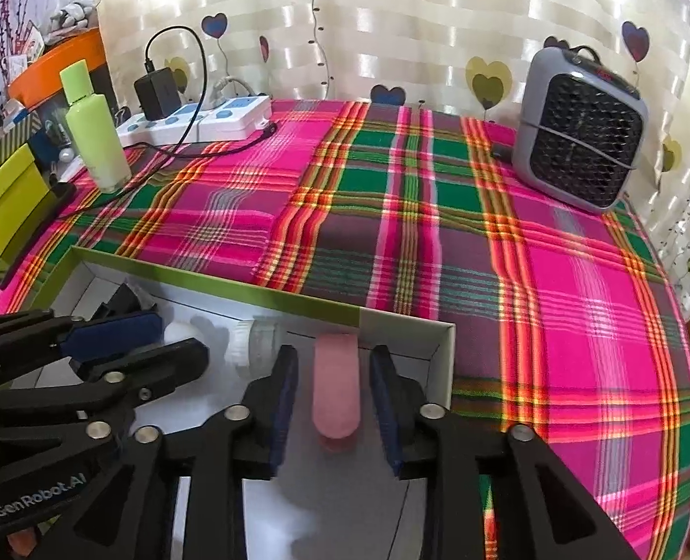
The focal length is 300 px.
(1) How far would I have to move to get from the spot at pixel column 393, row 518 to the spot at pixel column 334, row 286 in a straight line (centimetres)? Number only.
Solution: 12.2
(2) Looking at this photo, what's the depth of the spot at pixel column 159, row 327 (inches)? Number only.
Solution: 5.4
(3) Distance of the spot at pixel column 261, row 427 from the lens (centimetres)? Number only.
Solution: 7.2
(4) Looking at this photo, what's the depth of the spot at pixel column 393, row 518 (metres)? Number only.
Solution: 0.095
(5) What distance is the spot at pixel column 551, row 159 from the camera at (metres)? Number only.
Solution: 0.193
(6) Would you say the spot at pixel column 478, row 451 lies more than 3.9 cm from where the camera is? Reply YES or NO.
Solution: YES
